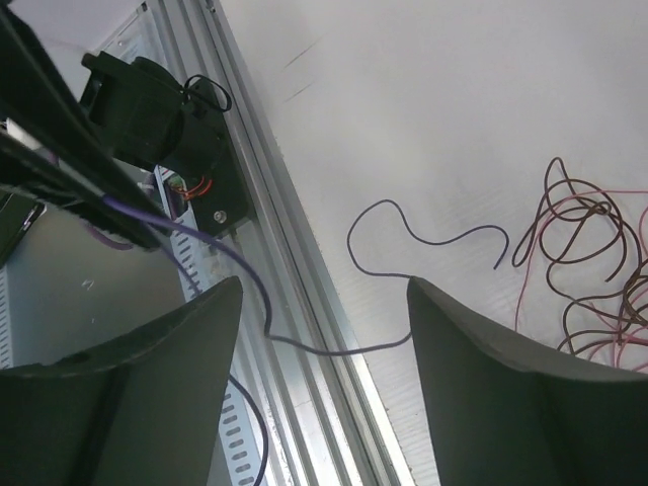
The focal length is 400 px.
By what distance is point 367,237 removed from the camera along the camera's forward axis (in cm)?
35.1

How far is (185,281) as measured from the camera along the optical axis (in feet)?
1.442

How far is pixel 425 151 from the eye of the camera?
341 mm

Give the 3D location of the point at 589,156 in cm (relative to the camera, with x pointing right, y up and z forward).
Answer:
(19.0, 6.4, 28.6)

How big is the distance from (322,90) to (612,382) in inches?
15.63

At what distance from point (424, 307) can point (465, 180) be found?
8.80 inches

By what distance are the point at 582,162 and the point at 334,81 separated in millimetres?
233

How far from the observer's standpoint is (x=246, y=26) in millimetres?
464

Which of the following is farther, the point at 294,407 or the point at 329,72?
the point at 329,72

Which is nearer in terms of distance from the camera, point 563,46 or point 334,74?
point 563,46

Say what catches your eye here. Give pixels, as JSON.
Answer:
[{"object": "purple cable", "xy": [335, 352]}]

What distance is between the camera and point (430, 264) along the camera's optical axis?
322 millimetres

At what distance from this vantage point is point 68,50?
58.7 centimetres

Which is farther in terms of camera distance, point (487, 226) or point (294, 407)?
point (294, 407)

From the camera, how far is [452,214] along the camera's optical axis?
0.322m

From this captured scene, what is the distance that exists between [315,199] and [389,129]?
0.309ft

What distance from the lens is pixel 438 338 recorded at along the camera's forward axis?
11.1 cm

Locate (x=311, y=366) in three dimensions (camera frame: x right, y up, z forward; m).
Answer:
(-0.015, -0.108, 0.353)
